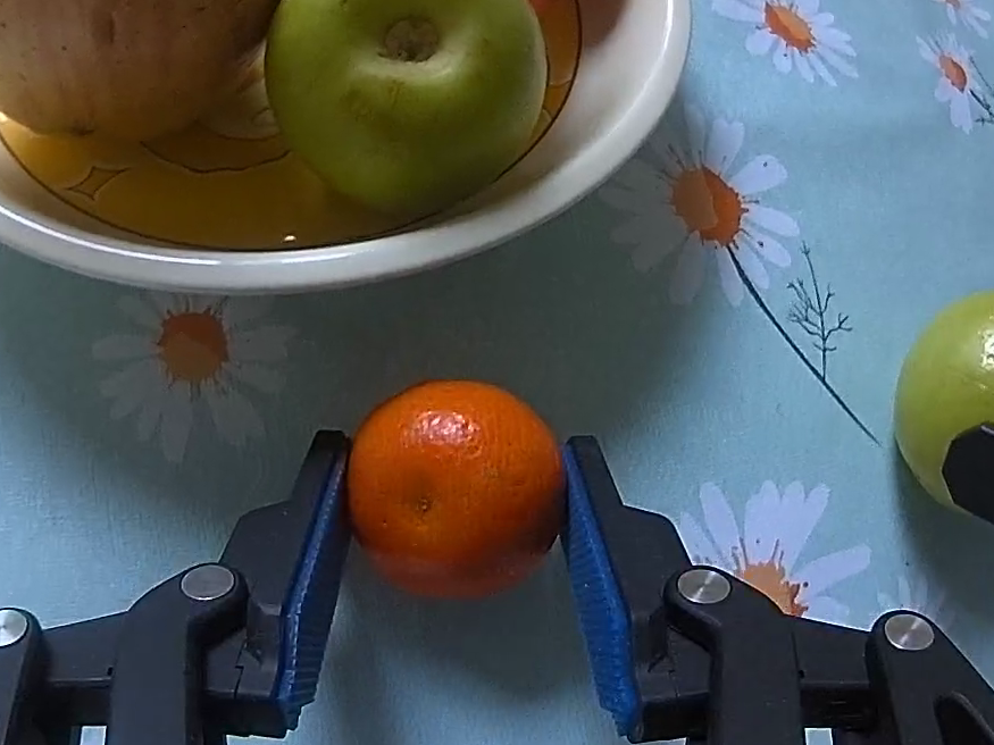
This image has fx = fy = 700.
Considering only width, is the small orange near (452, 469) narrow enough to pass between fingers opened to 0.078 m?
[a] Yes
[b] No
[a] Yes
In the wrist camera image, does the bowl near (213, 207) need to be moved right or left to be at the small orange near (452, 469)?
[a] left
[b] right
[b] right
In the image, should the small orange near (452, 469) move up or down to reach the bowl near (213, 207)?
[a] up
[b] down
[a] up
